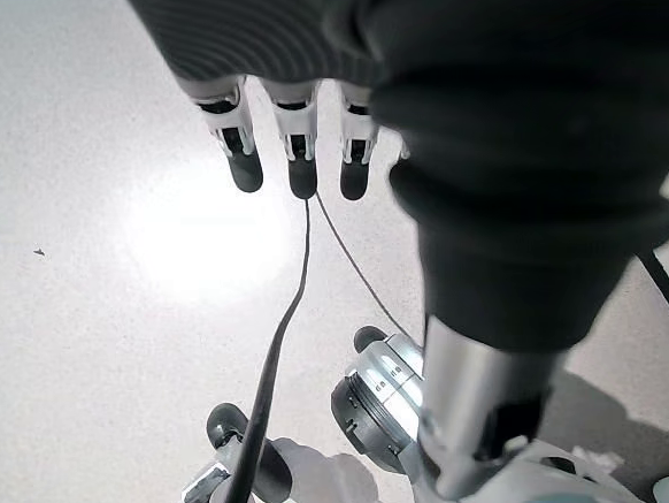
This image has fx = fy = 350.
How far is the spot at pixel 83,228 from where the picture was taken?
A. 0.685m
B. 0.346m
A
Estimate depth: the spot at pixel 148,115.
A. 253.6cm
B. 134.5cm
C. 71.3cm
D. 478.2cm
C
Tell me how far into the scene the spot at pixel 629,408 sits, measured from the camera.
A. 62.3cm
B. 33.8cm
A
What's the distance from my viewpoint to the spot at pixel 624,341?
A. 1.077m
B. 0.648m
B
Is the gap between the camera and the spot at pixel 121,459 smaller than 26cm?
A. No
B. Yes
A
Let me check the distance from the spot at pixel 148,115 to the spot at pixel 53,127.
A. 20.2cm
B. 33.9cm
A
